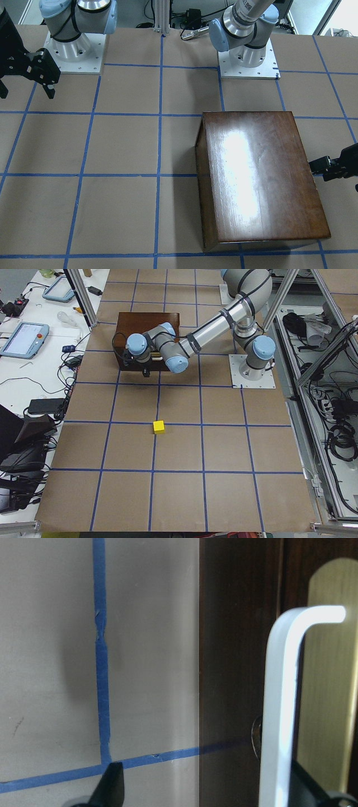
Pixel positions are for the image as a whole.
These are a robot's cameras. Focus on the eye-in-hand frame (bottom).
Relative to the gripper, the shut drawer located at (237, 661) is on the right.
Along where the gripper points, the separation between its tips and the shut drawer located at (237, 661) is 45 mm.
